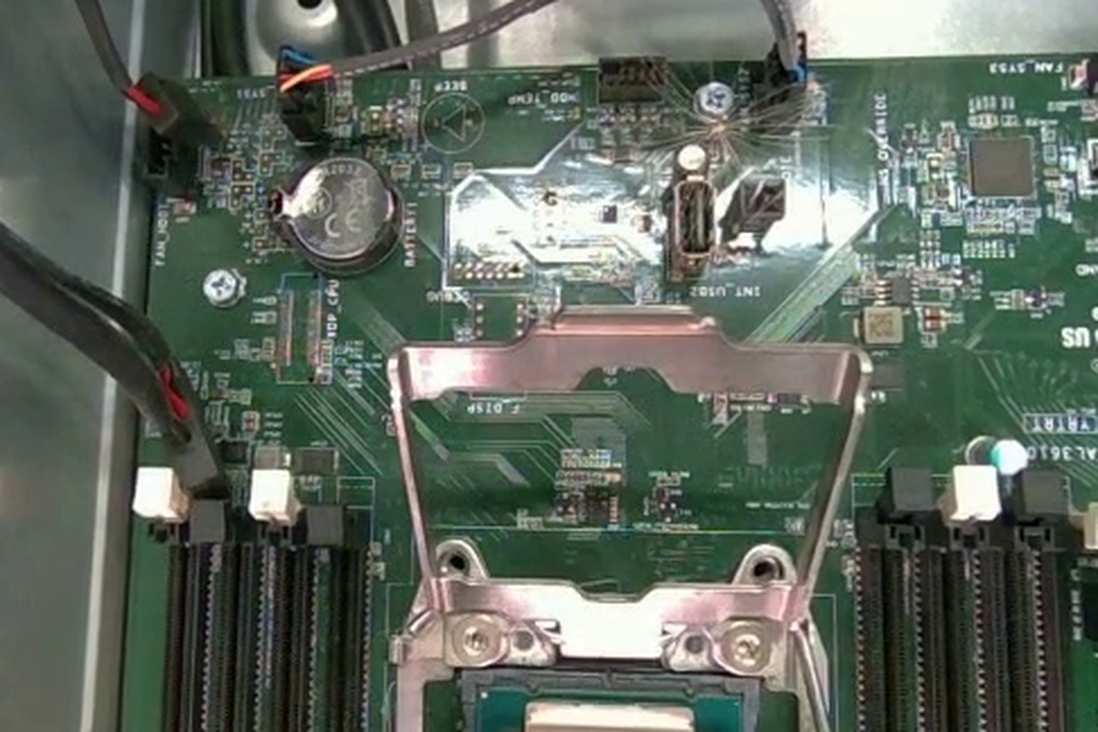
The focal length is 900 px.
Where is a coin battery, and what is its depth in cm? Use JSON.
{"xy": [344, 208], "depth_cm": 16.9}
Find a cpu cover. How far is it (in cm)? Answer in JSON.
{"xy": [626, 346], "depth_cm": 11.0}
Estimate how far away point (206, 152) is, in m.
0.180
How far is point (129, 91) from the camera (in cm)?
15.1
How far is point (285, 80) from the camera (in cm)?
16.1
